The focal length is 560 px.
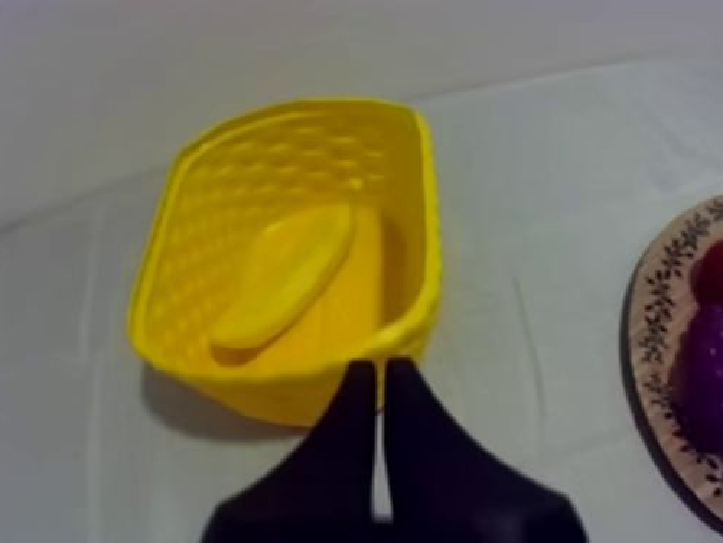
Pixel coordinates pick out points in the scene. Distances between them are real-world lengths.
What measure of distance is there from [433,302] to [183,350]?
182 mm

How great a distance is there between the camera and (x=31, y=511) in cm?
37.1

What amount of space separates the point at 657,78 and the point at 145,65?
0.575 meters

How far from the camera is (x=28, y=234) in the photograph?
2.007ft

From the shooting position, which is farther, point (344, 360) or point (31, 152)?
point (31, 152)

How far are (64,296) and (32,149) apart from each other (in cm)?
18.1

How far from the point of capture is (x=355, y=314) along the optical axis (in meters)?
0.436

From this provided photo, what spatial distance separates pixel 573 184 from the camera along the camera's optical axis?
485 mm

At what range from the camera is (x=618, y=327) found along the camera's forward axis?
38.4 centimetres

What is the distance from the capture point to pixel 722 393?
29.1 cm

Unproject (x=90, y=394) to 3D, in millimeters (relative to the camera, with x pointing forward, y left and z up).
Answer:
(439, 237, -107)

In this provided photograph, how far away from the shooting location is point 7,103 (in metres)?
0.502

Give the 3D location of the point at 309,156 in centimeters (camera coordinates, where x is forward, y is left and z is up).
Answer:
(45.5, 4.3, 9.5)

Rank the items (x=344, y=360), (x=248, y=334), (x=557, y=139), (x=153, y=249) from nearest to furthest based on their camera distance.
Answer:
(x=344, y=360), (x=153, y=249), (x=248, y=334), (x=557, y=139)

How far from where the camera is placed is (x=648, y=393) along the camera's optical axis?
1.110 feet

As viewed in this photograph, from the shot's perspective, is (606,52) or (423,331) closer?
(423,331)

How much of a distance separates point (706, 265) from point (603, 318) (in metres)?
0.093

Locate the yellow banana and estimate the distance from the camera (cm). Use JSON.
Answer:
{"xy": [283, 275], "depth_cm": 45.2}

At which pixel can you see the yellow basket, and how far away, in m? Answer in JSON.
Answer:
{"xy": [305, 386], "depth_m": 0.306}
